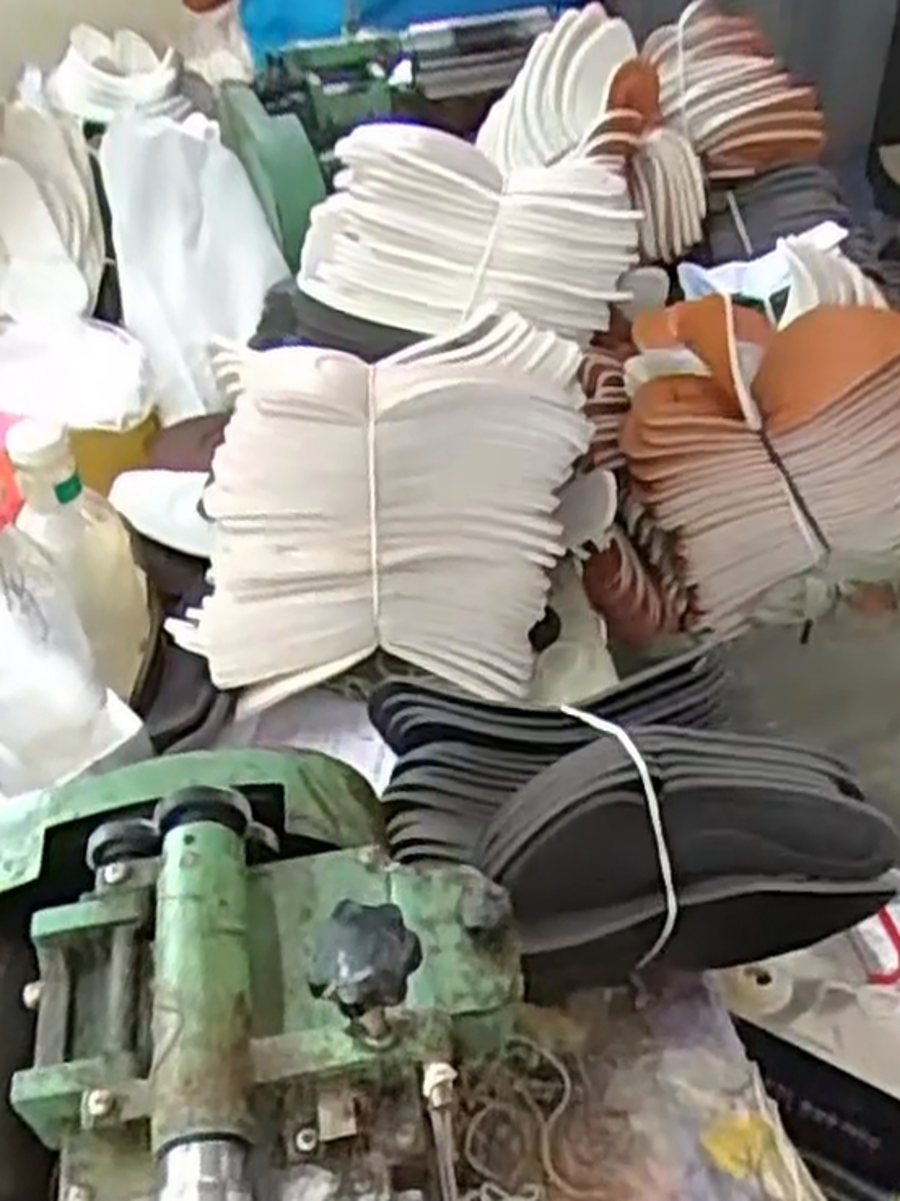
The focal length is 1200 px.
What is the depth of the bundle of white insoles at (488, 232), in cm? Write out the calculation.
Opposite edges: (312, 211), (627, 273)
True size ≈ 26.8 cm
Size in the image = √((627 − 312)² + (273 − 211)²) = 321 px
Distance = focal length × true size / size in the image = 1200 × 26.8 / 321 = 100.2 cm
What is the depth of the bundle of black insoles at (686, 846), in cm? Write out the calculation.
Opposite edges: (488, 875), (877, 808)
True size ≈ 22.2 cm
Size in the image = √((877 − 488)² + (875 − 808)²) = 395 px
Distance = focal length × true size / size in the image = 1200 × 22.2 / 395 = 67.4 cm
